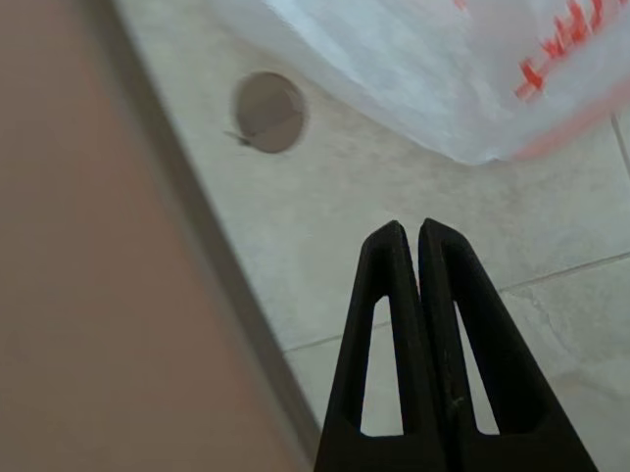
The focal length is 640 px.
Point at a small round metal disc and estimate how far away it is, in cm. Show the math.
Location: (266, 97)
Edge pixels: (269, 72), (269, 152)
Apparent size = 152 - 72 = 80 px
Physical size ≈ 5.8 cm
Distance from the camera = focal length × physical size / apparent size = 640 × 5.8 / 80 = 46.4 cm
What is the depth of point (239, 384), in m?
0.481
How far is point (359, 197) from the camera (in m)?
0.468
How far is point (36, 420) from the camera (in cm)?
32.8
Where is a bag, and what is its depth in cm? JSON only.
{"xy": [484, 23], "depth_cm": 33.6}
